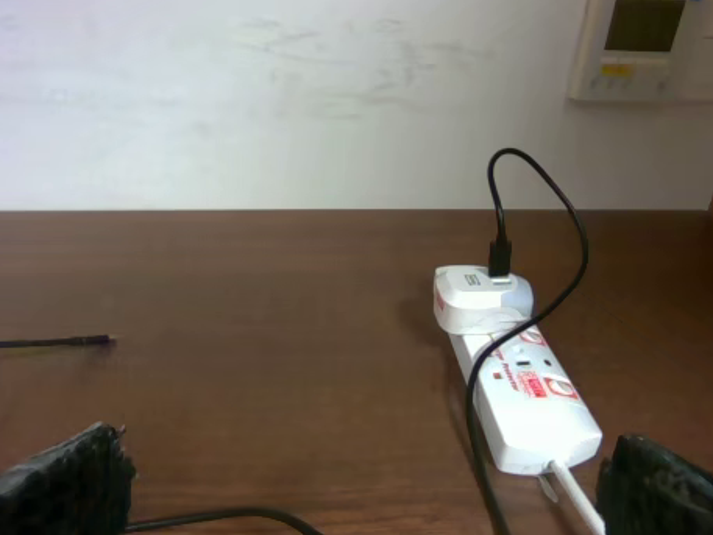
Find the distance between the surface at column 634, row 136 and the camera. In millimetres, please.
614
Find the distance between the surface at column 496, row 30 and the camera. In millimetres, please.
540
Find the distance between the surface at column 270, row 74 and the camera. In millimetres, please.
544
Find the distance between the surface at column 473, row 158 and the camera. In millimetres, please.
611
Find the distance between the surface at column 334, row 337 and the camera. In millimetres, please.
403
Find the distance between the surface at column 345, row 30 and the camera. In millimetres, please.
529
